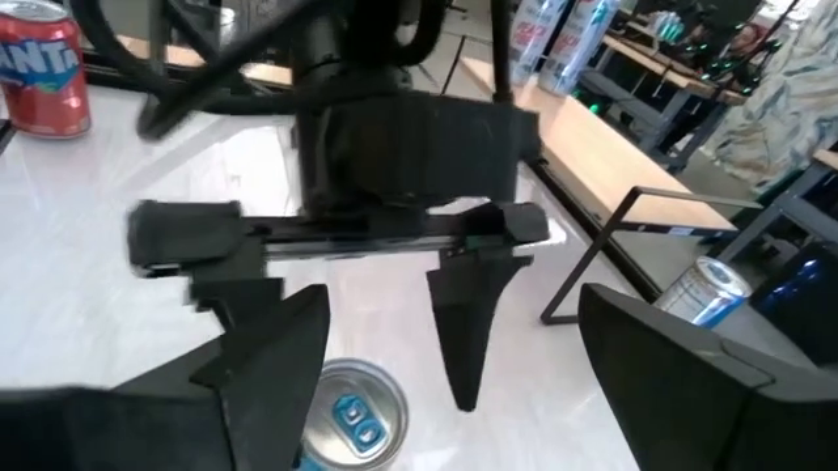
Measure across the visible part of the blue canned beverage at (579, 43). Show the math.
True size ≈ 5.7 cm
Endpoints: (561, 33), (594, 51)
Size in pixels = √((594 - 561)² + (51 - 33)²) = 38 px
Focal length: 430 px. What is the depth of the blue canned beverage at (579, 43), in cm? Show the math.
Depth = focal length · true size / size in pixels = 430 · 5.7 / 38 = 64.5 cm
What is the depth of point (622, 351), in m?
0.09
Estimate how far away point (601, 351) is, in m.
0.10
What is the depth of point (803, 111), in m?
3.38
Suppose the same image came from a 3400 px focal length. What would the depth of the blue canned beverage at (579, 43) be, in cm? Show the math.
Depth = focal length · true size / size in pixels = 3400 · 5.7 / 38 = 510.0 cm
